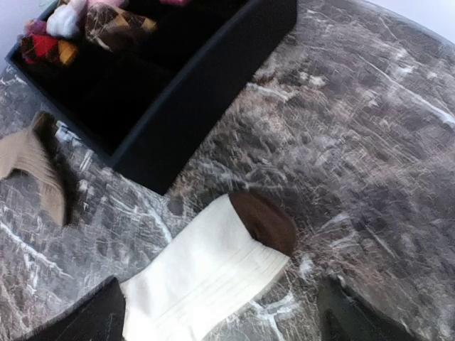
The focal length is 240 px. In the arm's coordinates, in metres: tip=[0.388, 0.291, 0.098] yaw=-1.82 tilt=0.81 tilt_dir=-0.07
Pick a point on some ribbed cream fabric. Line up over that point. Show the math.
Ribbed cream fabric: pixel (214, 268)
Spot straight below the gripper: (242, 277)
Error right in the picture ≈ -0.021 m
Error up in the picture ≈ 0.008 m
Picture right, in the arm's axes = (cos(yaw), sin(yaw)) = (cos(-1.82), sin(-1.82)) = (-0.247, -0.969)
Picture up, in the arm's axes = (-sin(yaw), cos(yaw)) = (0.969, -0.247)
Move = error right × picture right + error up × picture up = -0.021 × (-0.247, -0.969) + 0.008 × (0.969, -0.247) = (0.013, 0.018) m
Goal = tip + move = (0.388, 0.291) + (0.013, 0.018) = (0.401, 0.309) m
Distance to move = √(0.013² + 0.018²) = 0.022 m
Lined up before moving (within 0.02 m)? 0.022 ≥ 0.02, so no
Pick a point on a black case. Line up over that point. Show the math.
Black case: pixel (141, 121)
Spot straight below the gripper: (242, 277)
Error right in the picture ≈ -0.050 m
Error up in the picture ≈ 0.095 m
Picture right, in the arm's axes = (cos(yaw), sin(yaw)) = (cos(-1.82), sin(-1.82)) = (-0.247, -0.969)
Picture up, in the arm's axes = (-sin(yaw), cos(yaw)) = (0.969, -0.247)
Move = error right × picture right + error up × picture up = -0.050 × (-0.247, -0.969) + 0.095 × (0.969, -0.247) = (0.104, 0.025) m
Goal = tip + move = (0.388, 0.291) + (0.104, 0.025) = (0.492, 0.316) m
Distance to move = √(0.104² + 0.025²) = 0.107 m
Lined up before moving (within 0.02 m)? 0.107 ≥ 0.02, so no
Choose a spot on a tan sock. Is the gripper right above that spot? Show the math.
Tan sock: pixel (23, 152)
Spot straight below the gripper: (242, 277)
Error right in the picture ≈ -0.289 m
Error up in the picture ≈ 0.132 m
Picture right, in the arm's axes = (cos(yaw), sin(yaw)) = (cos(-1.82), sin(-1.82)) = (-0.247, -0.969)
Picture up, in the arm's axes = (-sin(yaw), cos(yaw)) = (0.969, -0.247)
Move = error right × picture right + error up × picture up = -0.289 × (-0.247, -0.969) + 0.132 × (0.969, -0.247) = (0.199, 0.247) m
Goal = tip + move = (0.388, 0.291) + (0.199, 0.247) = (0.587, 0.538) m
Distance to move = √(0.199² + 0.247²) = 0.317 m
Lined up (within 0.02 m)? 0.317 ≥ 0.02, so no
